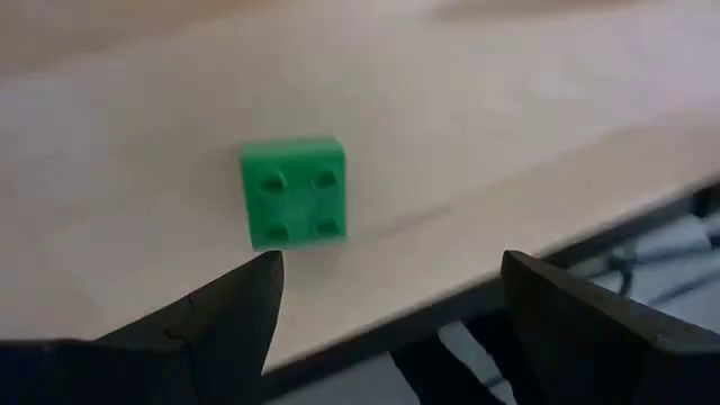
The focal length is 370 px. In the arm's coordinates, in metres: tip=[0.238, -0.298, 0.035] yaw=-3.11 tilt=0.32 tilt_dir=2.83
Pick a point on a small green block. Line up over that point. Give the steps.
Small green block: pixel (294, 168)
Spot straight below the gripper: (351, 201)
Gap right in the image: about -0.024 m
Gap up in the image: about 0.024 m
Image right, in the arm's axes = (cos(yaw), sin(yaw)) = (cos(-3.11), sin(-3.11)) = (-1.000, -0.032)
Image up, in the arm's axes = (-sin(yaw), cos(yaw)) = (0.032, -1.000)
Move = gap right * image right + gap up * image up = -0.024 * (-1.000, -0.032) + 0.024 * (0.032, -1.000) = (0.025, -0.023) m
Target = tip + move = (0.238, -0.298) + (0.025, -0.023) = (0.263, -0.321) m
Distance to move = sqrt(0.025^2 + (-0.023)^2) = 0.034 m
Lined up before the move (within 0.02 m)? 0.034 >= 0.02, so no
